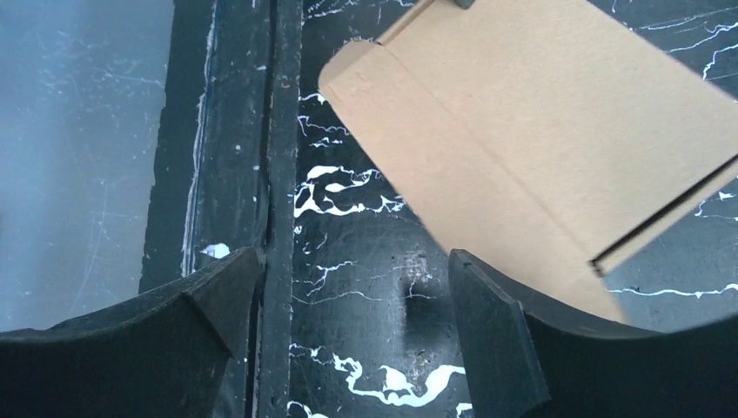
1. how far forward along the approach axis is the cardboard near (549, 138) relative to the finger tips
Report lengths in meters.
0.068
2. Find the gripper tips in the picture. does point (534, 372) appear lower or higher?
lower
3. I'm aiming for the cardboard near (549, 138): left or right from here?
right
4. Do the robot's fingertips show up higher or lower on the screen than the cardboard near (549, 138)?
lower
